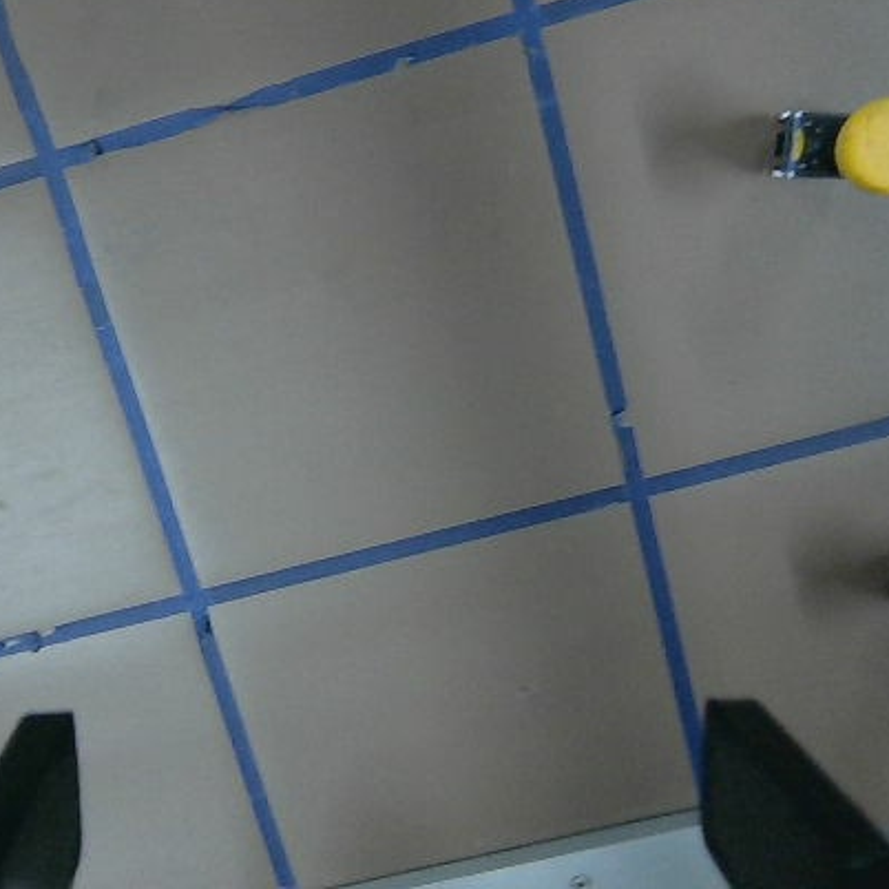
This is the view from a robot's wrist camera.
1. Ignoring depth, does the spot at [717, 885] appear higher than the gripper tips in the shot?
no
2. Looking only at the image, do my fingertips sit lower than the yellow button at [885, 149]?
yes
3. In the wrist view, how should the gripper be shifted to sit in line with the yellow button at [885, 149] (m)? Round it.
right 0.22 meters, up 0.11 meters
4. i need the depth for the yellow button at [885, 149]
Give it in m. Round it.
roughly 0.41 meters
